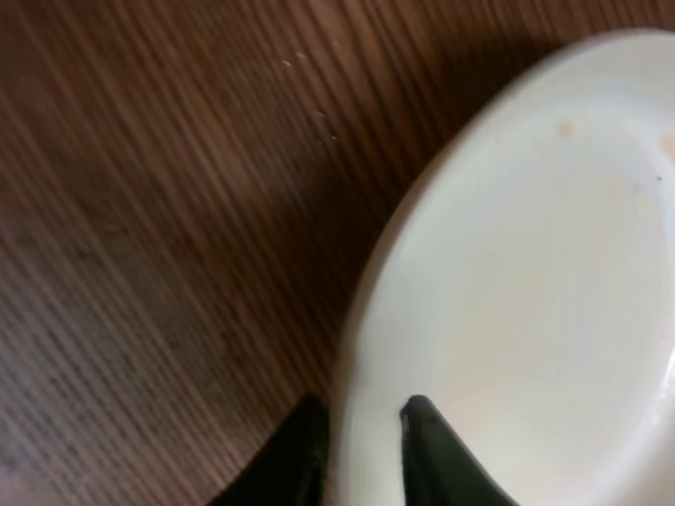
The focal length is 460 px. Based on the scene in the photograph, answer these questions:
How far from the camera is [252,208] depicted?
0.137 meters

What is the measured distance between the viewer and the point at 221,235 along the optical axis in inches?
5.35

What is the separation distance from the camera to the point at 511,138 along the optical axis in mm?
135

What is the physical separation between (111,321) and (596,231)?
0.525 feet

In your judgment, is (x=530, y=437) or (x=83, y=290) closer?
(x=83, y=290)

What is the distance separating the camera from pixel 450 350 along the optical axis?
14.9 centimetres

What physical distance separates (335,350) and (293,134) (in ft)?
0.229

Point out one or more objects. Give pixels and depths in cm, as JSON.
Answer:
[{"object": "stacked white plate", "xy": [574, 281], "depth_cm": 16.0}]

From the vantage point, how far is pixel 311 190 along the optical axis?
141 millimetres

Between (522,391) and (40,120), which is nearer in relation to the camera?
(40,120)

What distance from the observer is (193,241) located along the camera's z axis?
0.440ft

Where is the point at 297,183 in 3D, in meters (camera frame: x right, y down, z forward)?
(-0.012, -0.021, 0.139)

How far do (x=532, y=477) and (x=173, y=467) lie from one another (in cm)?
13.1

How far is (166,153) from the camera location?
0.129 m

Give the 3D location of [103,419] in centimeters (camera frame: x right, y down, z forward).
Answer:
(-6.8, 4.9, 13.6)

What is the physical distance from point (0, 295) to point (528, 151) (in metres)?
0.154

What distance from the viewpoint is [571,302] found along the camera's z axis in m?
0.162
